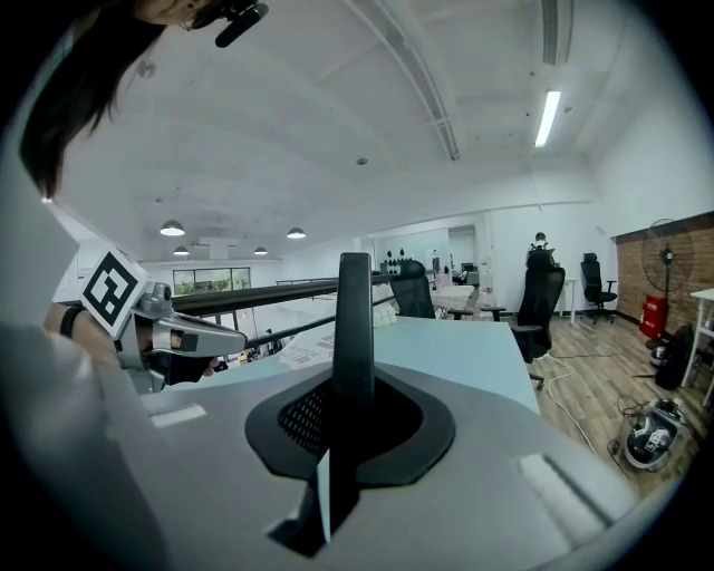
The spot at (465, 196) — depth?
About 2.77 meters.
Say the depth of the spot at (440, 216).
It's 3.13 meters away.
What is the depth value of the spot at (233, 232)?
About 4.78 meters.
Say how far the spot at (465, 196) is from the spot at (465, 138).
Around 1.09 meters.
Which is the more distant of the spot at (221, 185) and the spot at (465, 138)?
My answer is the spot at (221, 185).
distance camera the spot at (229, 147)
Depth: 2.11 meters.
